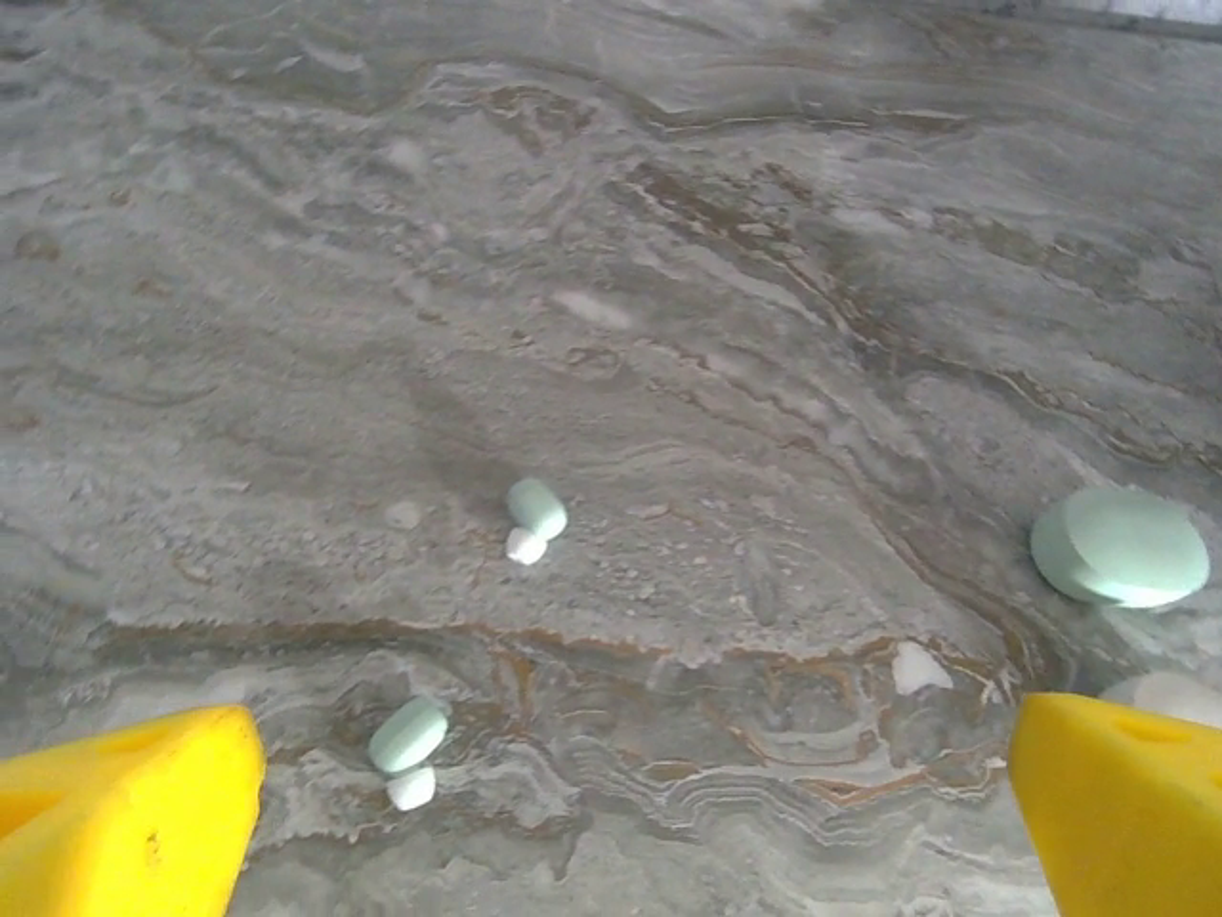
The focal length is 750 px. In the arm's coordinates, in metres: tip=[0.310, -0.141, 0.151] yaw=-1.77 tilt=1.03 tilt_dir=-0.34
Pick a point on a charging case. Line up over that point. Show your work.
Charging case: pixel (1167, 692)
Spot straight below the gripper: (522, 843)
Offset right in the image ≈ 0.205 m
Offset up in the image ≈ 0.046 m
Image right, in the arm's axes = (cos(yaw), sin(yaw)) = (cos(-1.77), sin(-1.77)) = (-0.198, -0.980)
Image up, in the arm's axes = (-sin(yaw), cos(yaw)) = (0.980, -0.198)
Move = offset right × image right + offset up × image up = 0.205 × (-0.198, -0.980) + 0.046 × (0.980, -0.198) = (0.004, -0.210) m
Goal = tip + move = (0.310, -0.141) + (0.004, -0.210) = (0.314, -0.351) m
Length of the move = √(0.004² + (-0.210)²) = 0.210 m
Lined up already (within 0.02 m)? 0.210 ≥ 0.02, so no
